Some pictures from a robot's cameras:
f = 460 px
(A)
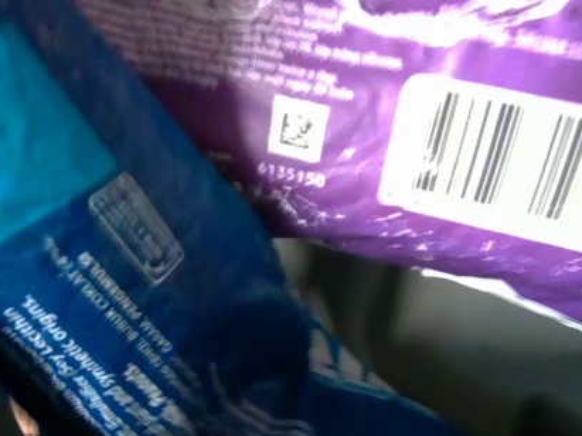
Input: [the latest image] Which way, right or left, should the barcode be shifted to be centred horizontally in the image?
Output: left
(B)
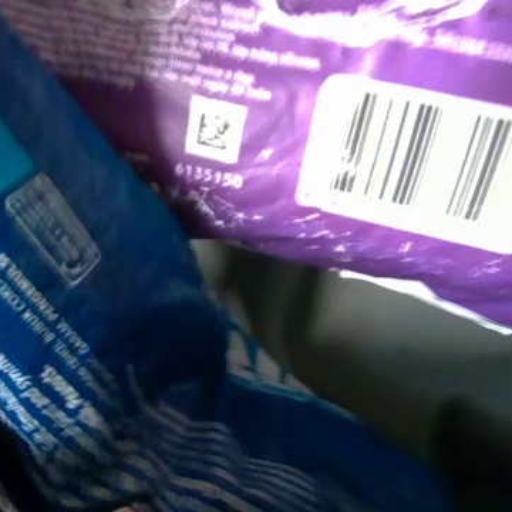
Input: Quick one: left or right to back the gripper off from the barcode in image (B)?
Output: left
